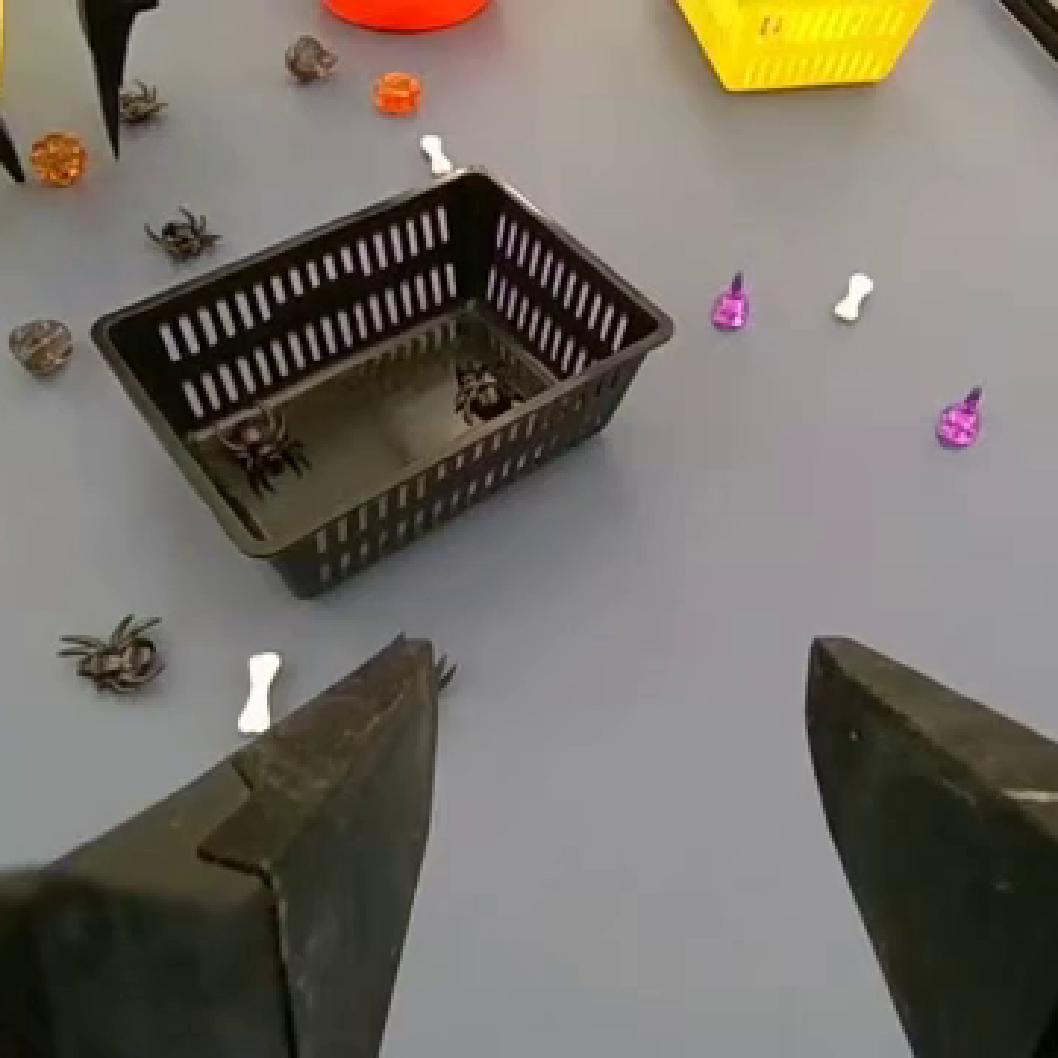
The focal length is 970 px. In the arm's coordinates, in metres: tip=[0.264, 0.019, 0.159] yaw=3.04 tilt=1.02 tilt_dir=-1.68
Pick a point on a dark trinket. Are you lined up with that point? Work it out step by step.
Dark trinket: pixel (260, 442)
Where the gripper would land if it went straight down: (575, 1007)
Gap right in the picture: about -0.108 m
Gap up in the picture: about 0.178 m
Picture right, in the arm's axes = (cos(yaw), sin(yaw)) = (cos(3.04), sin(3.04)) = (-0.995, 0.101)
Picture up, in the arm's axes = (-sin(yaw), cos(yaw)) = (-0.101, -0.995)
Move = gap right * picture right + gap up * picture up = -0.108 * (-0.995, 0.101) + 0.178 * (-0.101, -0.995) = (0.089, -0.188) m
Goal = tip + move = (0.264, 0.019) + (0.089, -0.188) = (0.353, -0.169) m
Length of the move = sqrt(0.089^2 + (-0.188)^2) = 0.208 m
Lined up (within 0.02 m)? 0.208 >= 0.02, so no
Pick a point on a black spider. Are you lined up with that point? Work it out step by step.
Black spider: pixel (121, 665)
Where the gripper would land if it went straight down: (575, 1007)
Gap right in the picture: about -0.135 m
Gap up in the picture: about 0.091 m
Picture right, in the arm's axes = (cos(yaw), sin(yaw)) = (cos(3.04), sin(3.04)) = (-0.995, 0.101)
Picture up, in the arm's axes = (-sin(yaw), cos(yaw)) = (-0.101, -0.995)
Move = gap right * picture right + gap up * picture up = -0.135 * (-0.995, 0.101) + 0.091 * (-0.101, -0.995) = (0.125, -0.104) m
Goal = tip + move = (0.264, 0.019) + (0.125, -0.104) = (0.389, -0.085) m
Length of the move = sqrt(0.125^2 + (-0.104)^2) = 0.163 m
Lined up (within 0.02 m)? 0.163 >= 0.02, so no
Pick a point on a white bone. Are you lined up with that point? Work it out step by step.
White bone: pixel (265, 662)
Where the gripper would land if it went straight down: (575, 1007)
Gap right in the picture: about -0.092 m
Gap up in the picture: about 0.093 m
Picture right, in the arm's axes = (cos(yaw), sin(yaw)) = (cos(3.04), sin(3.04)) = (-0.995, 0.101)
Picture up, in the arm's axes = (-sin(yaw), cos(yaw)) = (-0.101, -0.995)
Move = gap right * picture right + gap up * picture up = -0.092 * (-0.995, 0.101) + 0.093 * (-0.101, -0.995) = (0.082, -0.102) m
Goal = tip + move = (0.264, 0.019) + (0.082, -0.102) = (0.346, -0.083) m
Length of the move = sqrt(0.082^2 + (-0.102)^2) = 0.131 m
Lined up (within 0.02 m)? 0.131 >= 0.02, so no
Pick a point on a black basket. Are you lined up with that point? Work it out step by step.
Black basket: pixel (330, 336)
Where the gripper would land if it went straight down: (575, 1007)
Gap right in the picture: about -0.086 m
Gap up in the picture: about 0.218 m
Picture right, in the arm's axes = (cos(yaw), sin(yaw)) = (cos(3.04), sin(3.04)) = (-0.995, 0.101)
Picture up, in the arm's axes = (-sin(yaw), cos(yaw)) = (-0.101, -0.995)
Move = gap right * picture right + gap up * picture up = -0.086 * (-0.995, 0.101) + 0.218 * (-0.101, -0.995) = (0.064, -0.226) m
Goal = tip + move = (0.264, 0.019) + (0.064, -0.226) = (0.328, -0.207) m
Length of the move = sqrt(0.064^2 + (-0.226)^2) = 0.235 m
Lined up (within 0.02 m)? 0.235 >= 0.02, so no
